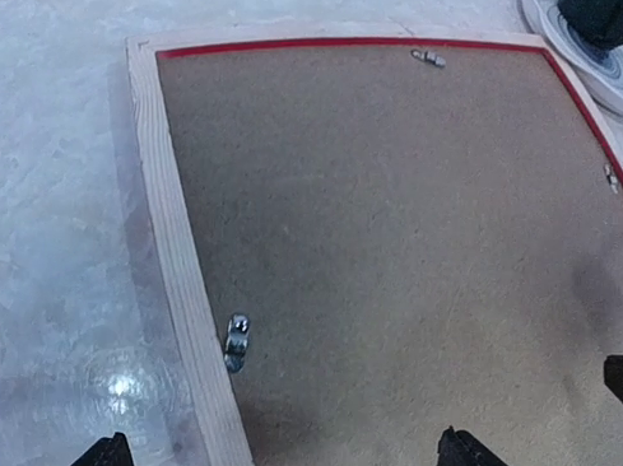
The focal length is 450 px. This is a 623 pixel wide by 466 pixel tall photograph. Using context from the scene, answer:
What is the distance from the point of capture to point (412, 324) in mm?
195

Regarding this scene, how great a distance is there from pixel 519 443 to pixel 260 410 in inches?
4.93

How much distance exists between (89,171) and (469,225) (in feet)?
0.634

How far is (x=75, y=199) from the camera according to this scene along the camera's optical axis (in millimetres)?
191

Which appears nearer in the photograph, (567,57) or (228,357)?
(228,357)

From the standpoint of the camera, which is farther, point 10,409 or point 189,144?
point 189,144

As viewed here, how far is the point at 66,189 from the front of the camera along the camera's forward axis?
192 mm

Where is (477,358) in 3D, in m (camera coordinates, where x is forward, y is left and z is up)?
(0.196, -0.078, -0.058)

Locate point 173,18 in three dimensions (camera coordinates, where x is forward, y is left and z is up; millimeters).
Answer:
(254, 85, 137)

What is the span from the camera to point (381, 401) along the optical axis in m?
0.177

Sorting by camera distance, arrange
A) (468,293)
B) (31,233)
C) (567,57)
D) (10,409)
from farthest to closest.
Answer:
1. (567,57)
2. (468,293)
3. (31,233)
4. (10,409)

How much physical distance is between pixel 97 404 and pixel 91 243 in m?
0.071

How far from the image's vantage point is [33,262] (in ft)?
0.570

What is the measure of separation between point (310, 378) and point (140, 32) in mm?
220

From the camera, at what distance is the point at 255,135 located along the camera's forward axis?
0.706ft

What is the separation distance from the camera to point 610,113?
0.345 meters

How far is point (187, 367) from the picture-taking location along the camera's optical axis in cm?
15.8

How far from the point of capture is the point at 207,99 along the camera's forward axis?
21.7 cm

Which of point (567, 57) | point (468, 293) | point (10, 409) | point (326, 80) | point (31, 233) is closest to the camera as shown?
point (10, 409)

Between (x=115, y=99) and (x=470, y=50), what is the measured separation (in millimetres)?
242

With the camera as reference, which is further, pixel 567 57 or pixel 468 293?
pixel 567 57

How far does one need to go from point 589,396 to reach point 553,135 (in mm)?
175

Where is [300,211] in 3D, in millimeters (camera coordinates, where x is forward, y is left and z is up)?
(204, 5, 10)
